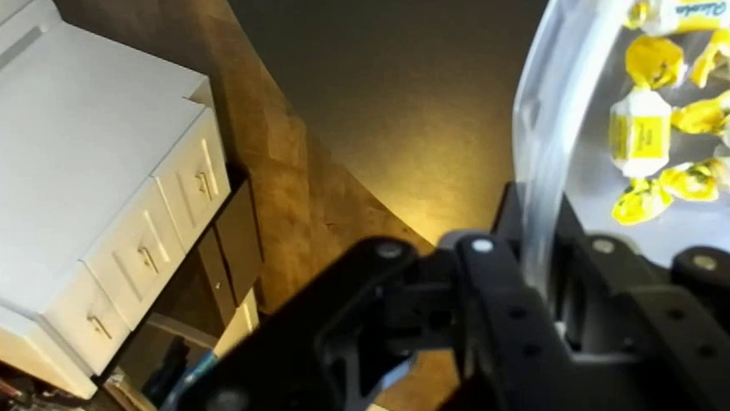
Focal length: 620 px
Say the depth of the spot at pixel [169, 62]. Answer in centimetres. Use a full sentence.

Along the camera's viewing axis, the spot at pixel [169, 62] is 188 centimetres out.

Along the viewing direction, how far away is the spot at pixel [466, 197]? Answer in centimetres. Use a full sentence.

Along the camera's viewing axis, the spot at pixel [466, 197] is 64 centimetres out.

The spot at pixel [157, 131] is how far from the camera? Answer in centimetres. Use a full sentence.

The spot at pixel [157, 131] sits 175 centimetres from the camera.

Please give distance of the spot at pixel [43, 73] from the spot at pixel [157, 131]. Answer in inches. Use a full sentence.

Taking depth into account, the spot at pixel [43, 73] and the spot at pixel [157, 131] are 14 inches apart.

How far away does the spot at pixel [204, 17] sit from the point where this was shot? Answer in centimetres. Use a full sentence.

Along the camera's viewing axis, the spot at pixel [204, 17] is 167 centimetres out.

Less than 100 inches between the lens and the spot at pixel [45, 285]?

yep

